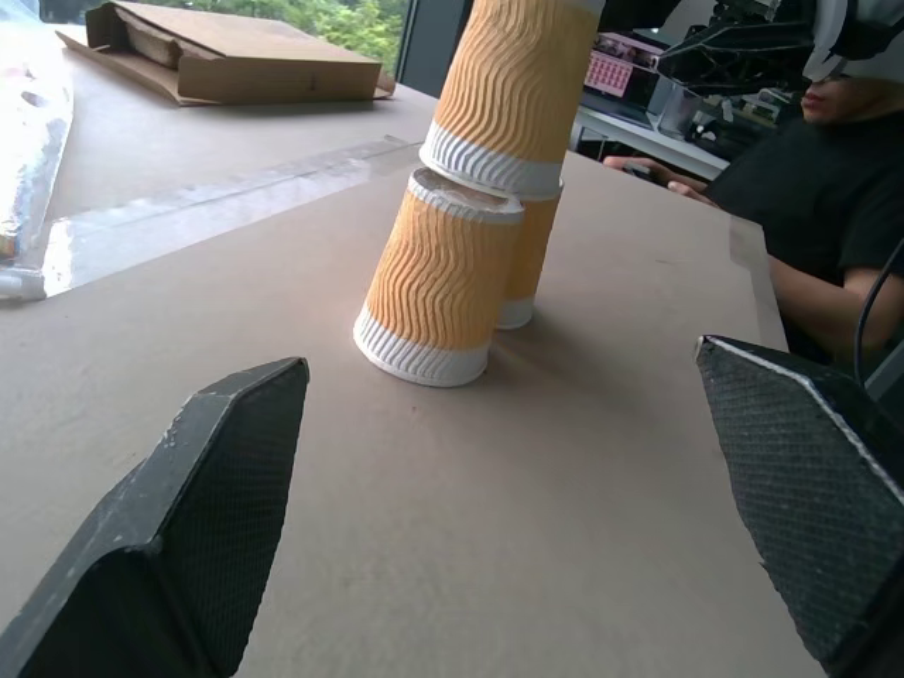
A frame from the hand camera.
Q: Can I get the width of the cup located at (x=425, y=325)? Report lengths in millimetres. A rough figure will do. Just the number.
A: 58
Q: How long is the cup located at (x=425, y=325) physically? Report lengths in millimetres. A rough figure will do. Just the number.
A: 94
